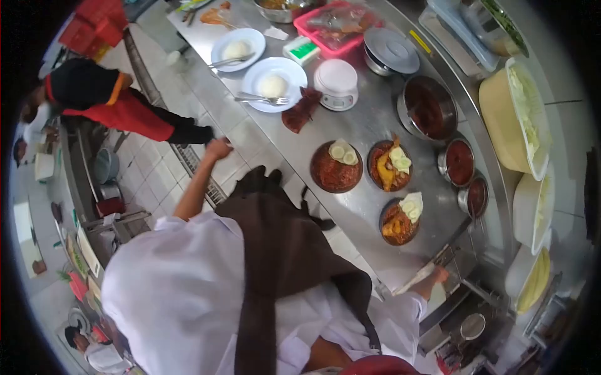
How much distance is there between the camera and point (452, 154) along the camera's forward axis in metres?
0.575

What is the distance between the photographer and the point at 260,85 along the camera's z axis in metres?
0.597

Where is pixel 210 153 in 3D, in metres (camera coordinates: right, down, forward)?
(-0.258, -0.115, 0.475)

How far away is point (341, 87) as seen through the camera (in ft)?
1.923

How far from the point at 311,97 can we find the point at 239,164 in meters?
1.070

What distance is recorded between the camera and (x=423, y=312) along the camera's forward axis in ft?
1.158

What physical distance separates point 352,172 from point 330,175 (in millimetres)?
78

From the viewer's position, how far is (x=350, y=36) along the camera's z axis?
1.594 ft

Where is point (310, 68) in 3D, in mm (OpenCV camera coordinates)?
(24, -513, 655)

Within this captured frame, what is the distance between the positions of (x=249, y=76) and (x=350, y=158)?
18.87 inches

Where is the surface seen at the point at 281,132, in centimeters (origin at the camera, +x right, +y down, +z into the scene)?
(-8.4, -22.0, 65.1)

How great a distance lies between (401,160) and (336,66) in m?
0.412

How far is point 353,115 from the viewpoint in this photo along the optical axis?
644 mm

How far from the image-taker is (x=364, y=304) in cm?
22.0

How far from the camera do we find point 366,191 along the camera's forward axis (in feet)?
2.213

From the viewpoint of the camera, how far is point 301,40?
0.525 metres

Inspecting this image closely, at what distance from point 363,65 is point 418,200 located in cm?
57.5
